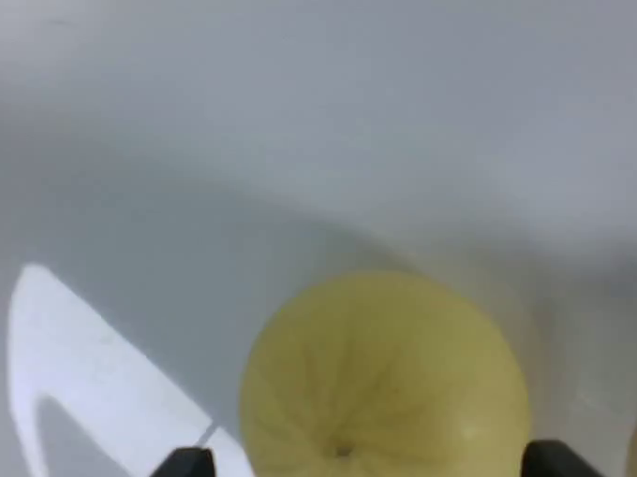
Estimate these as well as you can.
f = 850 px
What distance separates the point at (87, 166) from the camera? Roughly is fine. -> Roughly 21 cm.
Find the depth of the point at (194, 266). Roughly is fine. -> It's about 20 cm away.
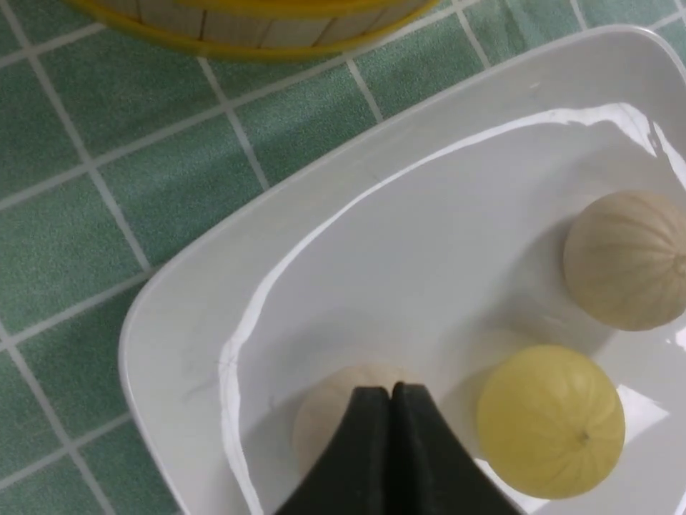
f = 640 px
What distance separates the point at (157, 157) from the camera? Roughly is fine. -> Roughly 22 cm.
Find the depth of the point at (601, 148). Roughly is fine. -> It's about 25 cm away.
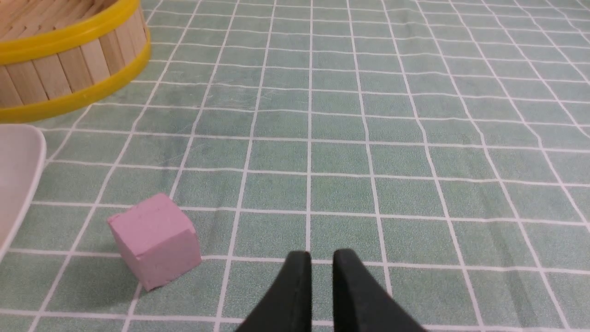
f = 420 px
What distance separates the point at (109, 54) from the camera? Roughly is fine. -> Roughly 37 cm.
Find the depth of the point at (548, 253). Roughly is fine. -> It's about 27 cm away.
